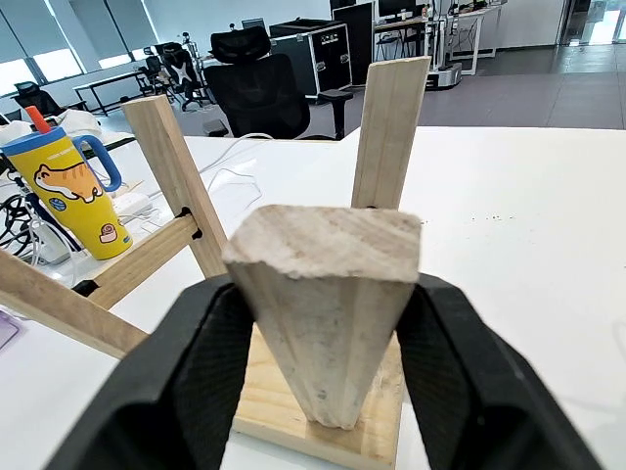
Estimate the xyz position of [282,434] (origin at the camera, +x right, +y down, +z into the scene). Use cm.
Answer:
(-2.6, 12.5, 21.0)

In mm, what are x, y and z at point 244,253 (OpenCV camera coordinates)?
(-17, -1, 68)

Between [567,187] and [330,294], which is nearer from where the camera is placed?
[330,294]

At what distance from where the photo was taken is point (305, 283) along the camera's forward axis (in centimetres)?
6.6

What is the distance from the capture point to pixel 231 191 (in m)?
0.654

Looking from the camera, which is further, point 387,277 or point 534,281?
point 534,281

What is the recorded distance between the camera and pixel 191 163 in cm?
22.2

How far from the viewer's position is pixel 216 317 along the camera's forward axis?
0.222 ft

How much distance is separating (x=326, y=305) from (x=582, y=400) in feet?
0.894

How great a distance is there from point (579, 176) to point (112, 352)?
62.3 centimetres

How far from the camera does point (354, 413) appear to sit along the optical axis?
0.152 metres

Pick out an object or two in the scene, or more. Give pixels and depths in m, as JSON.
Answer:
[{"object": "yellow cup", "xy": [70, 191], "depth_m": 0.453}]

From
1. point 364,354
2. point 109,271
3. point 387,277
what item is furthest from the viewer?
point 109,271

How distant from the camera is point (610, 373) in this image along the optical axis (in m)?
0.237

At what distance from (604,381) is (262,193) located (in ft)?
1.868

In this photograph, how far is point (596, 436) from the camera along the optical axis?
208mm

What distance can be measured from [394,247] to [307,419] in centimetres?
18.5

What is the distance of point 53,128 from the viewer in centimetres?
43.6
